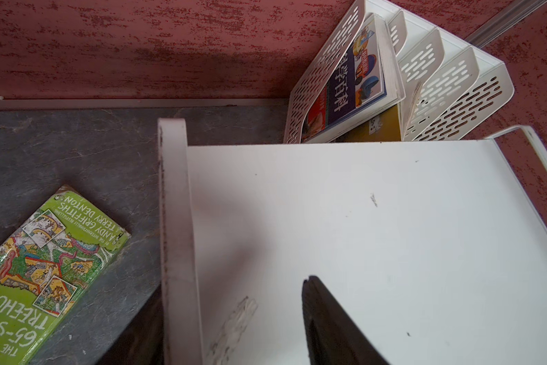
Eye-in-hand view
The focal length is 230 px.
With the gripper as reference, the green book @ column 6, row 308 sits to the left.
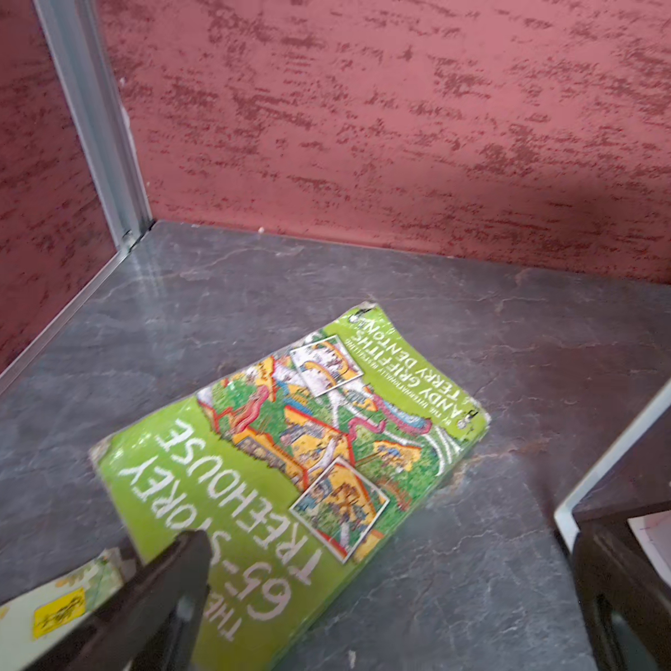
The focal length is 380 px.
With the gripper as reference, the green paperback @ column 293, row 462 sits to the left.
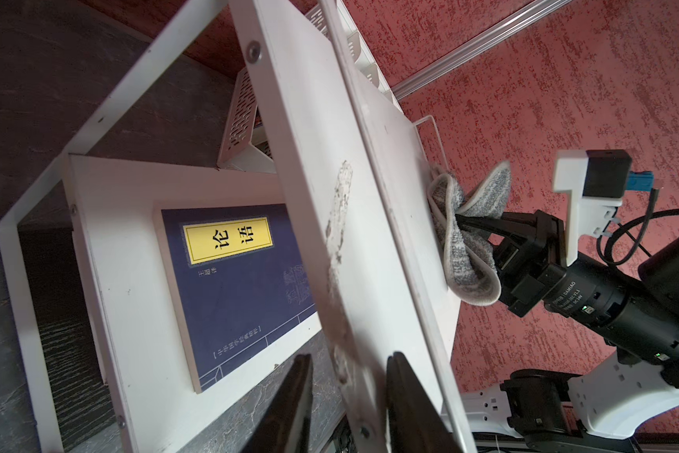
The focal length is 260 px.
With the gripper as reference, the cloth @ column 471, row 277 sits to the right.
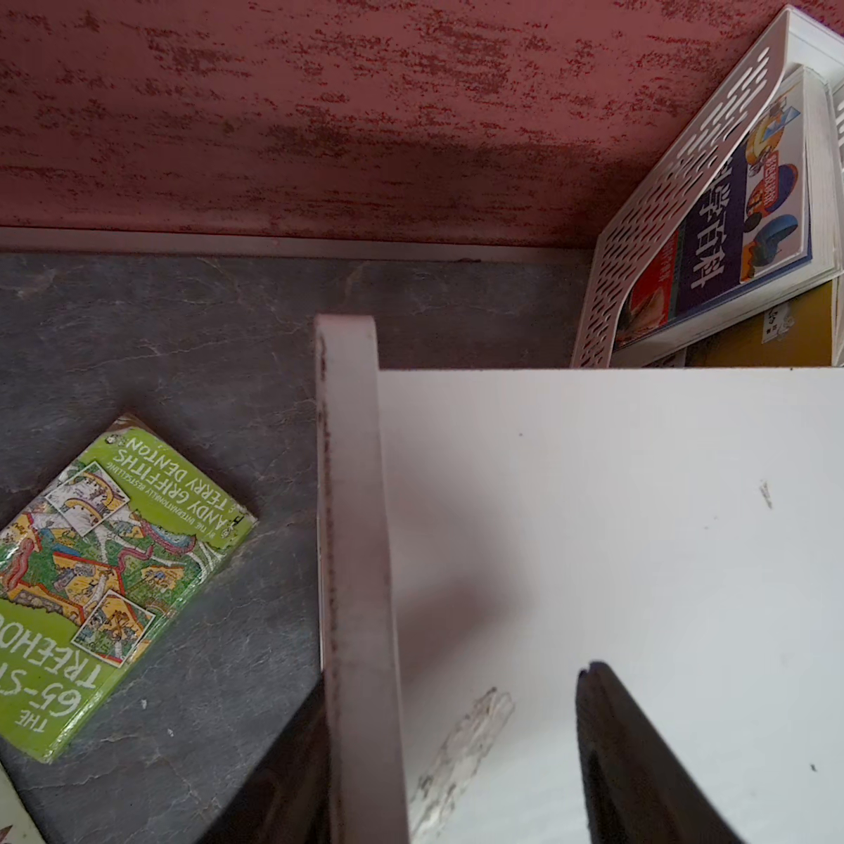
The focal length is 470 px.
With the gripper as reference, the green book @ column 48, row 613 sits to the left.
